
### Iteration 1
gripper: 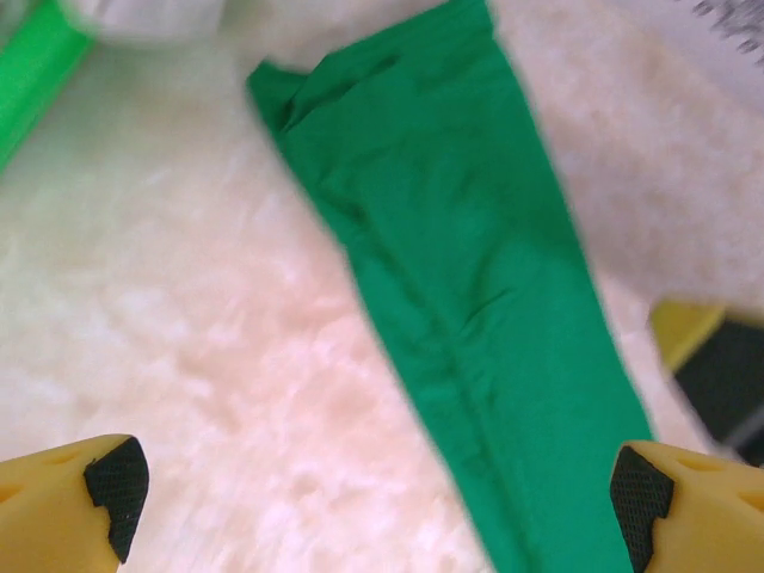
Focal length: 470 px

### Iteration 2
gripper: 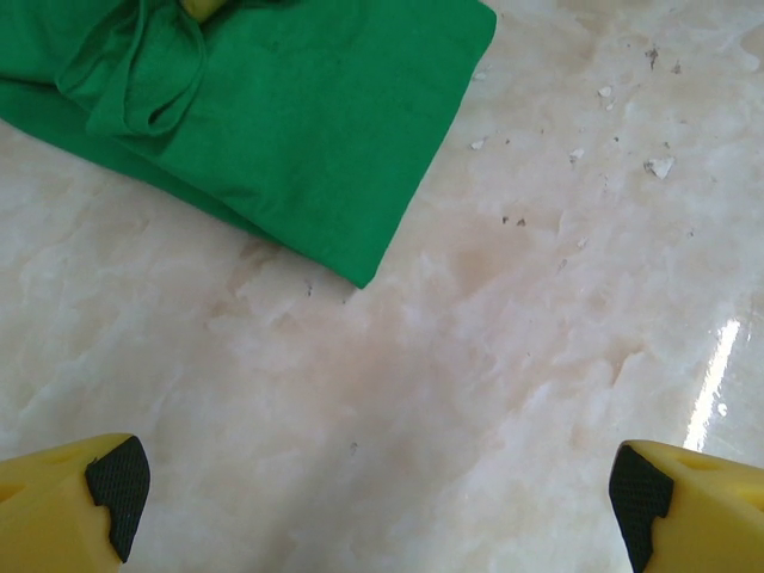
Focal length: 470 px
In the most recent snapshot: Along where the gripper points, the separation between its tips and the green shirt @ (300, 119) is 0.183 metres.
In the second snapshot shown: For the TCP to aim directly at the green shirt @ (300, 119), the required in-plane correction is 0.040 metres left and 0.045 metres up.
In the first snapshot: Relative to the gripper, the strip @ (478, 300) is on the right.
